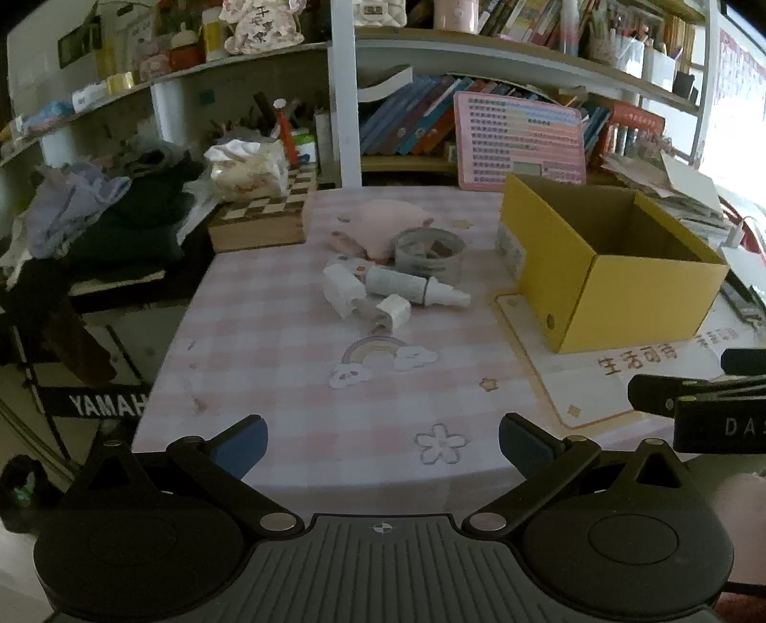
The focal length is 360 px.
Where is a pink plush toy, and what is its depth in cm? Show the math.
Pixel: (371, 230)
Edge pixels: (349, 254), (408, 203)
Size in the image = sqrt((408 - 349)**2 + (254 - 203)**2) = 78 px
True size ~ 10.2 cm
Depth = focal length * true size / size in the image = 360 * 10.2 / 78 = 47.1 cm
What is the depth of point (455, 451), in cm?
26.2
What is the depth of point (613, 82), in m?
0.631
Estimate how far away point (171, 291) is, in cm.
45.0
